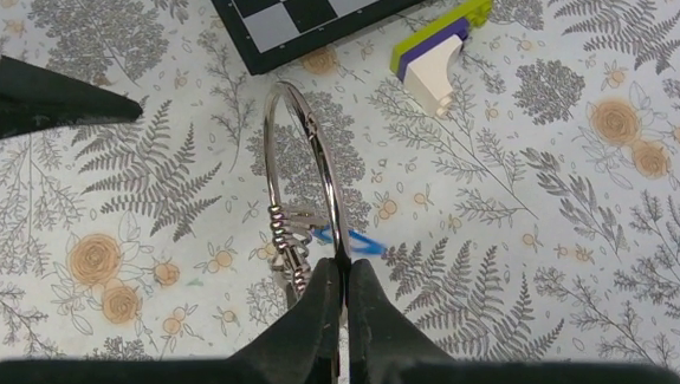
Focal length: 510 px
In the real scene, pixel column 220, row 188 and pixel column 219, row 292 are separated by 8 cm, point to point.
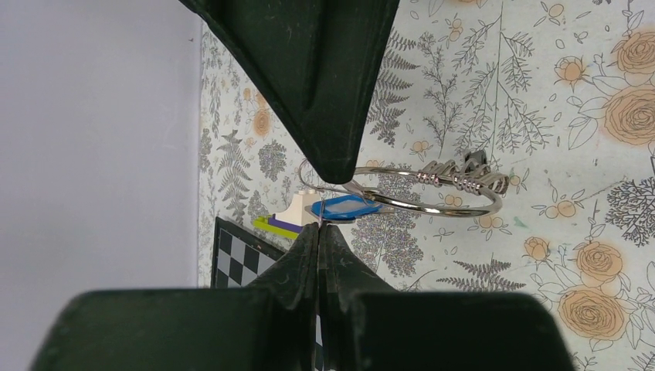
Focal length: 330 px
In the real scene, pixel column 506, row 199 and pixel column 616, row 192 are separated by 7 cm, point to point.
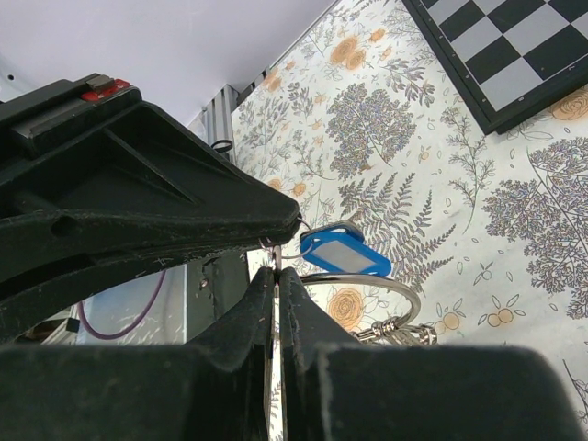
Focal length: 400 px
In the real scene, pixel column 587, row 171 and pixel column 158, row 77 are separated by 72 cm, point to point.
